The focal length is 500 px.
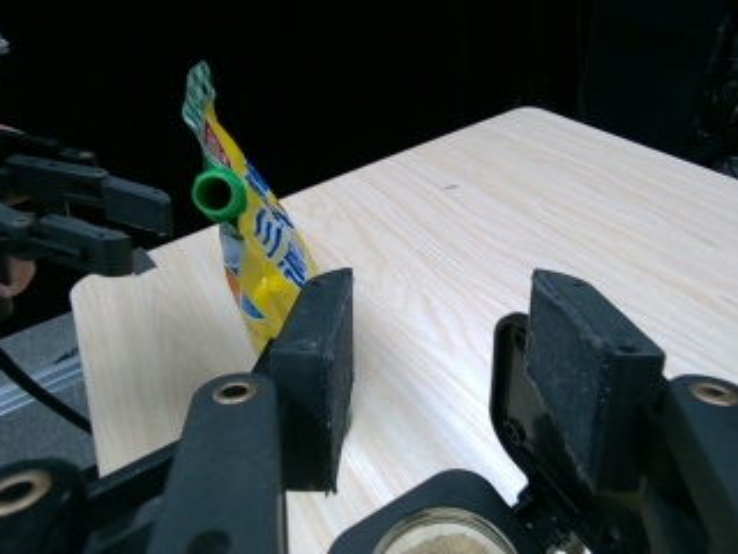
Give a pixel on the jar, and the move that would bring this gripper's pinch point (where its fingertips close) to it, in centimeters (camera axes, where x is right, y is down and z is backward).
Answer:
(441, 532), offset (1.3, 9.2, -7.9)

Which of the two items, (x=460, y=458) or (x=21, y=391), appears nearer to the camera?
(x=460, y=458)

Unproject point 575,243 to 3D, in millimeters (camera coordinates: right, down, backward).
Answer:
(183, -30, -433)

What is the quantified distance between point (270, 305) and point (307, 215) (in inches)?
11.87

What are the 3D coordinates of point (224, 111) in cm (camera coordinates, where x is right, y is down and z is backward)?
(-33.9, -39.1, -120.6)

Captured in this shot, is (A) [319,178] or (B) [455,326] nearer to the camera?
(B) [455,326]

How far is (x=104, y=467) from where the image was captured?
330 millimetres

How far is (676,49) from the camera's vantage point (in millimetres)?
1300

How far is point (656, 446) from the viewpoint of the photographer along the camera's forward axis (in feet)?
0.220

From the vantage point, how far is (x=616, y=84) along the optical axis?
1396mm

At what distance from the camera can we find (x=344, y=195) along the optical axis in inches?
21.88

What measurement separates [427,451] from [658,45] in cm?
146.0

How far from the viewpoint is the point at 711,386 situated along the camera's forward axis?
0.066 meters

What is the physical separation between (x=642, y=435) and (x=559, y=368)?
0.061 ft

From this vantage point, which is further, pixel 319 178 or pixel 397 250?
pixel 319 178

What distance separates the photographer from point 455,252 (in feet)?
1.469

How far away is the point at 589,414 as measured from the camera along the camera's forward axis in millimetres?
74

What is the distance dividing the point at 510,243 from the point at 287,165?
1.020 m
